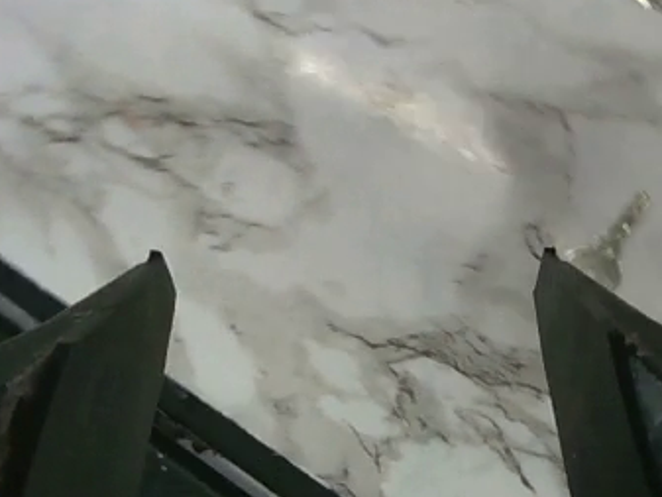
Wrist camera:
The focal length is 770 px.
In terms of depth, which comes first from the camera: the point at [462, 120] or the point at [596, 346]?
the point at [596, 346]
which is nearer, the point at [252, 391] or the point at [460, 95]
the point at [460, 95]
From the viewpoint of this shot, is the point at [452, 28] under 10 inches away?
yep
